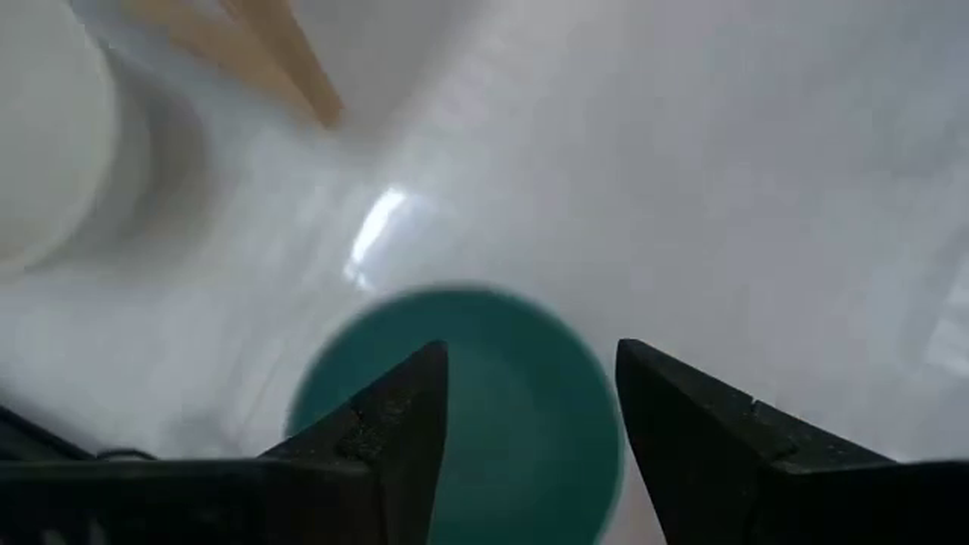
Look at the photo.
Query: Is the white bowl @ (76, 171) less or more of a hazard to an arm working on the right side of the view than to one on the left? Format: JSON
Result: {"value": "less"}
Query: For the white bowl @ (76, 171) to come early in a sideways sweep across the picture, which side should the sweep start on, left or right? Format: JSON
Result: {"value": "left"}
